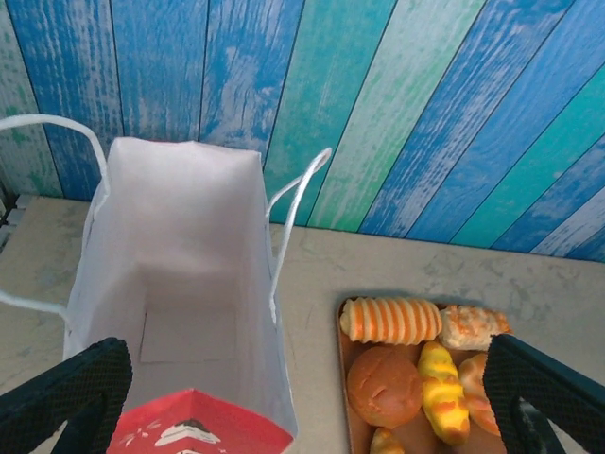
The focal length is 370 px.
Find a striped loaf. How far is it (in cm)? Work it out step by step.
Pixel: (389, 321)
Edges: (340, 318), (440, 322)
Apparent size = √((440 − 340)² + (322 − 318)²) = 100 px
True size ≈ 14.6 cm
Distance = focal length × true size / apparent size = 370 × 14.6 / 100 = 54.0 cm
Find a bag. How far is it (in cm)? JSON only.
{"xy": [177, 274], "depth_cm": 41.9}
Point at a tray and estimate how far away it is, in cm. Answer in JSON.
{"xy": [417, 437], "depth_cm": 44.6}
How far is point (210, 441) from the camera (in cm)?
22.9
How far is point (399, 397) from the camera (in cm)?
42.4
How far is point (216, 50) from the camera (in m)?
0.411
